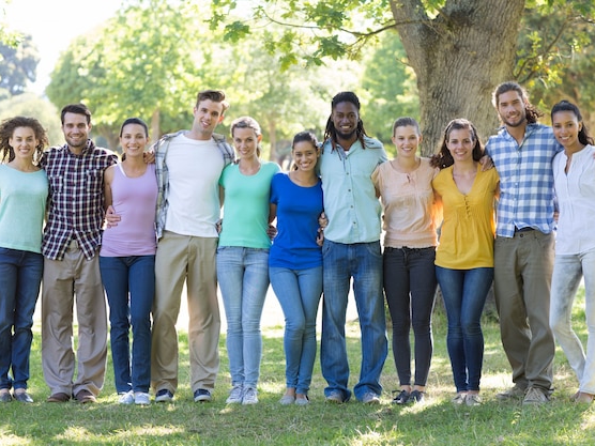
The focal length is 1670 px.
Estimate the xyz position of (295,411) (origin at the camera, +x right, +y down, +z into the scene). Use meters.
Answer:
(-0.01, 1.41, 12.45)

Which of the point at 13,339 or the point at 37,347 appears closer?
the point at 13,339

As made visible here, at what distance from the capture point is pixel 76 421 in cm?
1204

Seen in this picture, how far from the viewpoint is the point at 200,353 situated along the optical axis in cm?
1362

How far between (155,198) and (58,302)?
1254mm

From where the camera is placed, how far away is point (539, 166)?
12286 mm

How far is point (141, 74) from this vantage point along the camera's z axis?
61.8 meters

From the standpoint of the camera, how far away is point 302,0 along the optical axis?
26526 millimetres

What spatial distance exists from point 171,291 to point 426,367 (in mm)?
2104

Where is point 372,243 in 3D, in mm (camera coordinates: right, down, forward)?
(583, 157, 12890)

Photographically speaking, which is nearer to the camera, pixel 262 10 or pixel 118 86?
pixel 262 10

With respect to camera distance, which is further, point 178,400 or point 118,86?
point 118,86

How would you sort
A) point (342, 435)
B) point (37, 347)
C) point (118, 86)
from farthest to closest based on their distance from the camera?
point (118, 86)
point (37, 347)
point (342, 435)

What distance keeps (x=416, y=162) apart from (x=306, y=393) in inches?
79.9

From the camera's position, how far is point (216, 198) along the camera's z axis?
13379 millimetres

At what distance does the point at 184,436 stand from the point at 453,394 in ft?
11.9

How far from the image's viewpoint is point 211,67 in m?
63.6

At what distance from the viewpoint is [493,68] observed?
19716mm

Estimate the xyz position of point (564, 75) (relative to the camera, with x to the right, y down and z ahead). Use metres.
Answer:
(8.93, -4.94, 55.79)

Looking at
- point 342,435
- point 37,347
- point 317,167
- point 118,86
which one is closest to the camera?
point 342,435

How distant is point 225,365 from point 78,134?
18.1ft

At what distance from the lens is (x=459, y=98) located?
65.6 feet

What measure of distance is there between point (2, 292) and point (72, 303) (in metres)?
0.81
